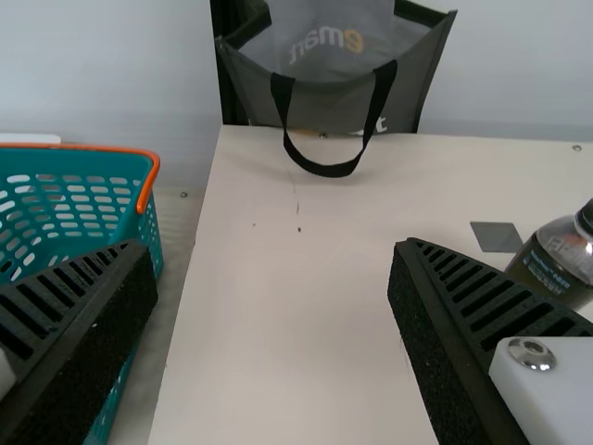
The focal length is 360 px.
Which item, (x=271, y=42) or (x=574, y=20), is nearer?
(x=271, y=42)

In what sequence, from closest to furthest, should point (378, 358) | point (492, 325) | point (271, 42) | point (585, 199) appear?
point (492, 325), point (378, 358), point (271, 42), point (585, 199)

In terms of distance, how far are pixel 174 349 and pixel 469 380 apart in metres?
0.334

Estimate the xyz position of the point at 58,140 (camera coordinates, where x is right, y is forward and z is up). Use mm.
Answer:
(-501, 754, 161)

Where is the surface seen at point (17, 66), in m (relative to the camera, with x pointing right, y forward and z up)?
(-0.544, 0.696, 0.293)

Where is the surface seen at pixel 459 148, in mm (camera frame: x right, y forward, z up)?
(268, 595, 112)

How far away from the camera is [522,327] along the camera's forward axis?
0.079 meters

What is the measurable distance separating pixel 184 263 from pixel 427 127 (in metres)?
0.605

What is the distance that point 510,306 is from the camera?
0.084 m

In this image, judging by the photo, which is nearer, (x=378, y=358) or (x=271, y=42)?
(x=378, y=358)

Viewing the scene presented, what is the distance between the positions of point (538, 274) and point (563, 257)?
29 mm

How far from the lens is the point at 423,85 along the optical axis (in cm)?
52.2

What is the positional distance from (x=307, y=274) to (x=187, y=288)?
5.25 inches

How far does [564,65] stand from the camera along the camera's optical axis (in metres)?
0.720

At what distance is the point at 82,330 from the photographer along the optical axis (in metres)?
0.077

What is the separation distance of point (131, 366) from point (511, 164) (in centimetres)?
63.7

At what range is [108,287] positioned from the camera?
3.61 inches

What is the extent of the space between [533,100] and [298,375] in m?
0.783

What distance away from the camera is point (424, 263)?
0.103 metres

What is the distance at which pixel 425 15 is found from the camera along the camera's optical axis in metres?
0.391

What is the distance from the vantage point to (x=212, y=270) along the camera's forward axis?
1.354 ft

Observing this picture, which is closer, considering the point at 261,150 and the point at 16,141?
the point at 261,150

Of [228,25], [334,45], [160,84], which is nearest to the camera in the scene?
[228,25]
